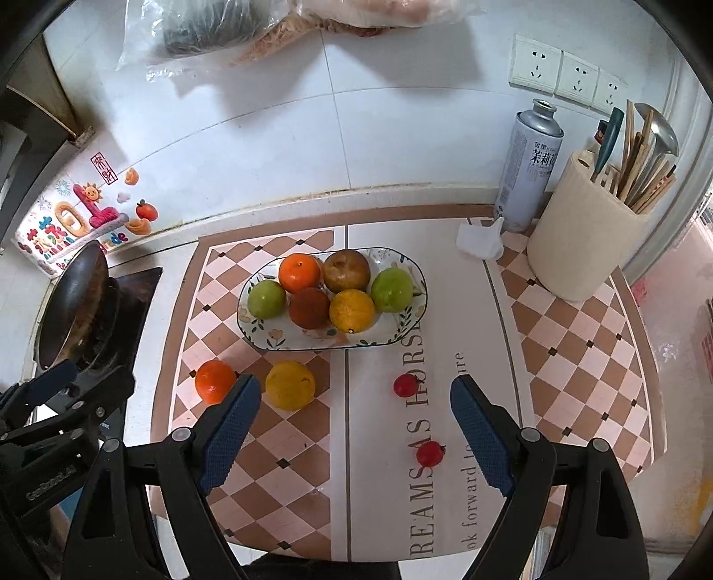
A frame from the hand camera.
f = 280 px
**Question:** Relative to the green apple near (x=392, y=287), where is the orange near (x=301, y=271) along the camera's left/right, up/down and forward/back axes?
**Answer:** left by 121 mm, up by 24 mm, forward by 34 mm

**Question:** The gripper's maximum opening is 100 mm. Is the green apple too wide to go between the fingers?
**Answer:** no

